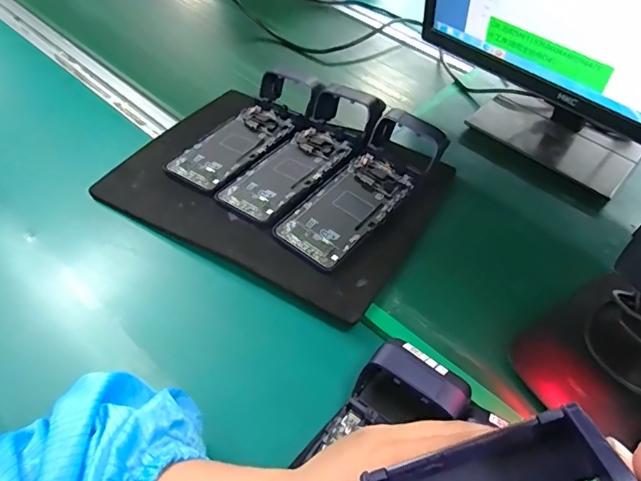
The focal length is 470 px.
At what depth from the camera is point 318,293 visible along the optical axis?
1.451 feet

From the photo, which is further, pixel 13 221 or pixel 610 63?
pixel 13 221

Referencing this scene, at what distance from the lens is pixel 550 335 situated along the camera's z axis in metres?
0.40

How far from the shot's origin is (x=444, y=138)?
0.52 meters

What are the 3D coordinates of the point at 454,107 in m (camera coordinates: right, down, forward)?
(0.192, -0.188, 0.647)

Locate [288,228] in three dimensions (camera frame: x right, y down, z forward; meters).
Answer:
(-0.030, -0.012, 0.475)

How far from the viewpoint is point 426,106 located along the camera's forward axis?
0.66m

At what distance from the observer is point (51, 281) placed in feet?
4.14

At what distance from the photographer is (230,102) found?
65.3 cm

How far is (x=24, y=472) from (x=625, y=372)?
1.427 feet

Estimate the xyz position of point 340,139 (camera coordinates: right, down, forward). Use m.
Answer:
(0.026, -0.121, 0.560)

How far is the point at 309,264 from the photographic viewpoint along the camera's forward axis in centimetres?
45.1

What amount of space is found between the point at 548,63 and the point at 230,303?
3.759ft

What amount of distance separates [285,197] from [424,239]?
15.4 centimetres

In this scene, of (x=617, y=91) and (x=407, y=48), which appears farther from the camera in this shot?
(x=407, y=48)

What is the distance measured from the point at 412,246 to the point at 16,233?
3.602ft

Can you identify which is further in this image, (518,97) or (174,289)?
(174,289)

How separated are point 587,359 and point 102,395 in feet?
1.24

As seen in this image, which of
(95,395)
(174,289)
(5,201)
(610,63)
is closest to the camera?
(95,395)

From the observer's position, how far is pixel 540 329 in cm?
40.9

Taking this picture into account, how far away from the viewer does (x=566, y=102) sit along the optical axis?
53.6 centimetres

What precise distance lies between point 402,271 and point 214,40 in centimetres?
140.9

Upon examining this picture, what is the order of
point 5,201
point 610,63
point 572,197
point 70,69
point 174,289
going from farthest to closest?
point 174,289, point 5,201, point 70,69, point 572,197, point 610,63
